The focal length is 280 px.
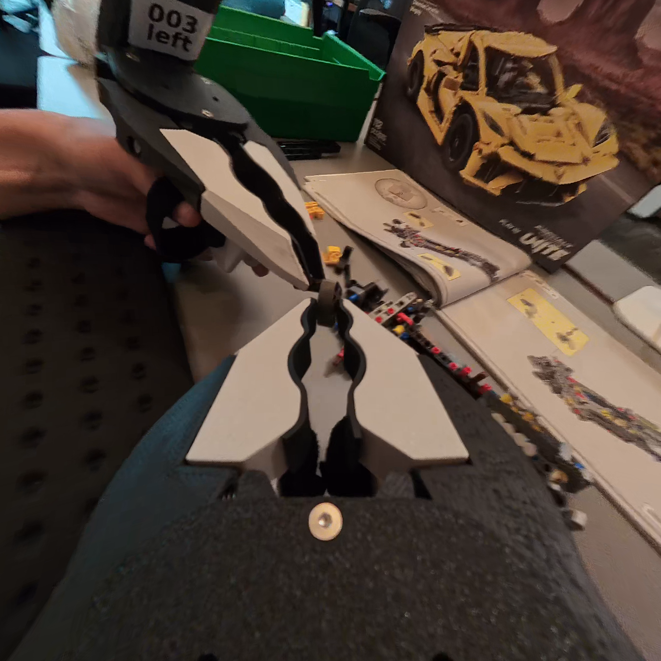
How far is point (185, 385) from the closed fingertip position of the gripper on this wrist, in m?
0.10

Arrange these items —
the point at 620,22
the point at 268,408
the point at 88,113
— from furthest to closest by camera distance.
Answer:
1. the point at 88,113
2. the point at 620,22
3. the point at 268,408

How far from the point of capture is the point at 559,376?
26.6 centimetres

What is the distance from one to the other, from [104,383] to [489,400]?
9.75 inches

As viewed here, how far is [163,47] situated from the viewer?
0.16m

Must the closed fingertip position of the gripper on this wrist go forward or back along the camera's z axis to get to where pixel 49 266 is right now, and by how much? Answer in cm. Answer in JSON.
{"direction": "forward", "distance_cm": 3.9}

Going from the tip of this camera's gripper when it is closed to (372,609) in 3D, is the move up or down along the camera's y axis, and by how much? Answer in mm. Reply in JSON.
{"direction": "down", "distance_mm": 55}

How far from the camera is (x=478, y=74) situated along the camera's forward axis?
0.35 meters

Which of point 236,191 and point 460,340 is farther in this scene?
point 460,340

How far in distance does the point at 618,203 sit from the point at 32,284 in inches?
21.46

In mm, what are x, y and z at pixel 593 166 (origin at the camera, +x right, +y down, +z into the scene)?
(297, -185, 313)

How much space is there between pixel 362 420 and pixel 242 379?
0.04 meters

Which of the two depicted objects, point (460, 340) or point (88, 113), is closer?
point (460, 340)

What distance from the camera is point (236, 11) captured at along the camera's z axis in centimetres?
44.7

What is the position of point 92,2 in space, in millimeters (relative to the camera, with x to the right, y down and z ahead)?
(-309, -426, 360)

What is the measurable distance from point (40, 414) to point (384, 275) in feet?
0.92

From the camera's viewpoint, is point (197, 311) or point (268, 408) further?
point (197, 311)

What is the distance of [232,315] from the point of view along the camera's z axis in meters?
0.23

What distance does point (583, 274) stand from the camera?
0.41 m

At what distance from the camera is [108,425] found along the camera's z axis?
0.15m

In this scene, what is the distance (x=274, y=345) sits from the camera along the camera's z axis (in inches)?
3.93

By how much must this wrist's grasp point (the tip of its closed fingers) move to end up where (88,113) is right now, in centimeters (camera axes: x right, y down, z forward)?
(-31.1, -26.6, 20.6)

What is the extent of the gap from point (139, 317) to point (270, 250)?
11.4 cm

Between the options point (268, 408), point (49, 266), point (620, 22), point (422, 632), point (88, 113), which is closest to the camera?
point (422, 632)

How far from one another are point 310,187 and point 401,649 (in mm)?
413

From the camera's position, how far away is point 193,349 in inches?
8.01

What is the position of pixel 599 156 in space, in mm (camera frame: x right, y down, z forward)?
(297, -192, 306)
